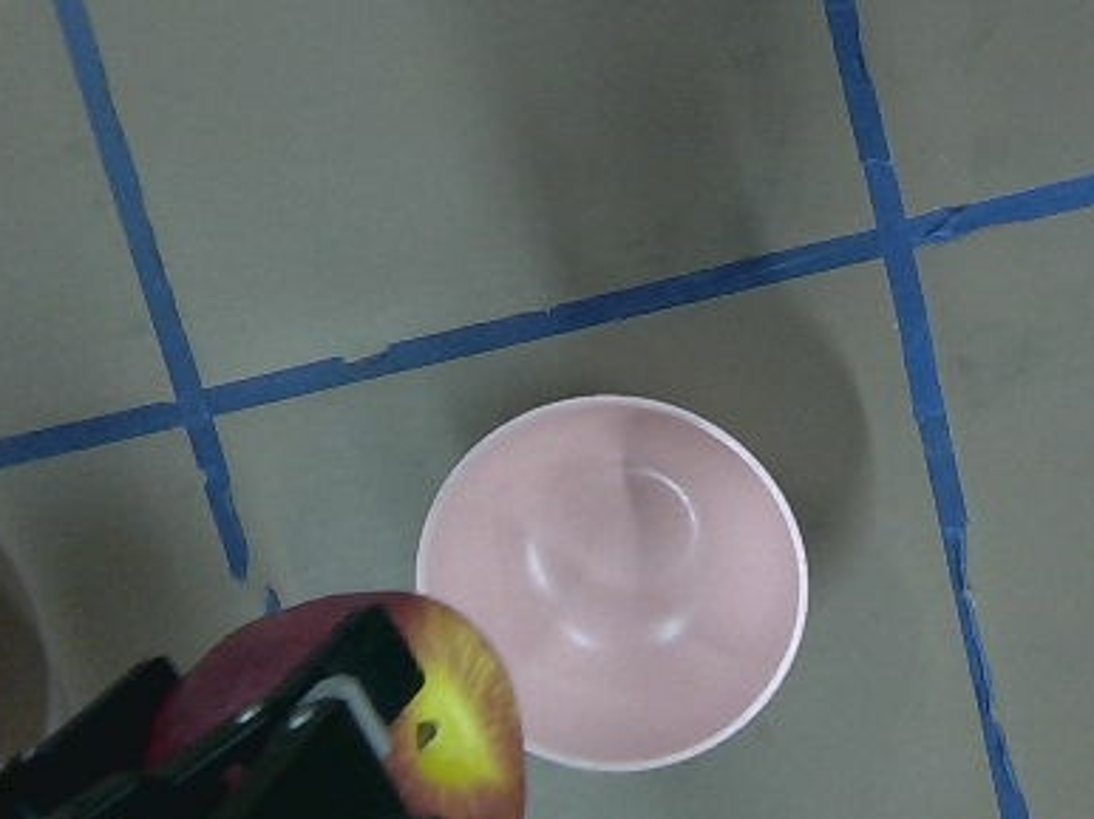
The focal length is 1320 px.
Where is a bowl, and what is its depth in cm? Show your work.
Pixel: (616, 545)
Endpoints: (517, 419), (731, 732)
Apparent size = √((731 − 517)² + (732 − 419)²) = 379 px
True size ≈ 12.3 cm
Distance = focal length × true size / apparent size = 1320 × 12.3 / 379 = 42.8 cm
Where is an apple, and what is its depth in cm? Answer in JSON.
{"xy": [460, 746], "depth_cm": 28.8}
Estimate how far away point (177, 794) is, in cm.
21.1
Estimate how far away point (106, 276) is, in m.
0.442
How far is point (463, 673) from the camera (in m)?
0.294
